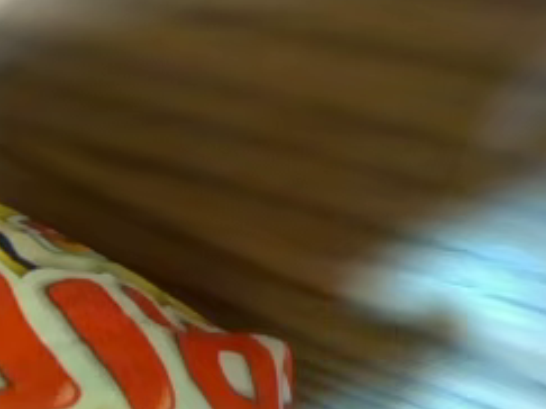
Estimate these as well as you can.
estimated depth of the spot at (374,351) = 4.1 in
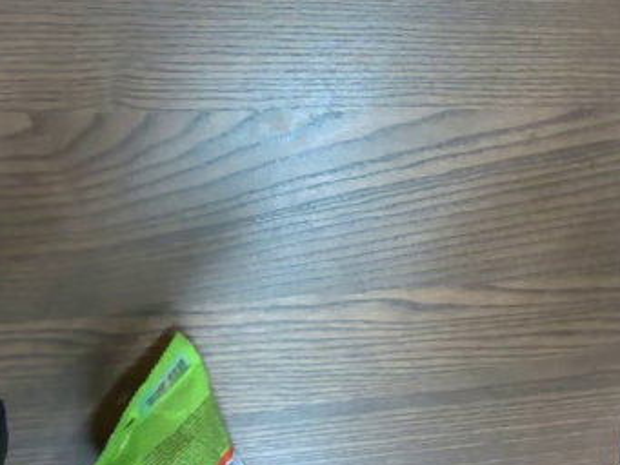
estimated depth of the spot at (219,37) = 14.0 in
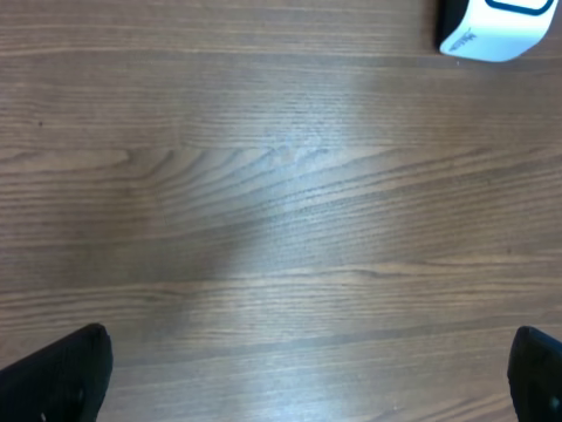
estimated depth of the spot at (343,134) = 14.9 in
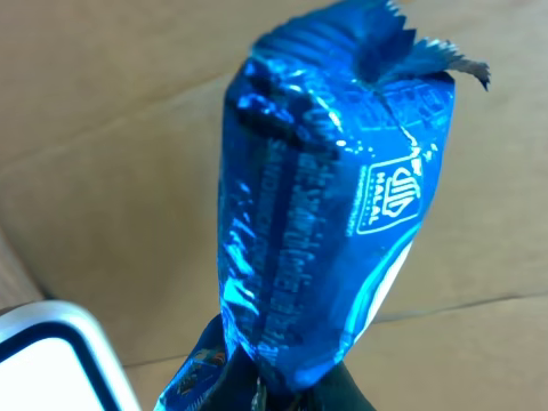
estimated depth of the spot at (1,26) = 7.4 in
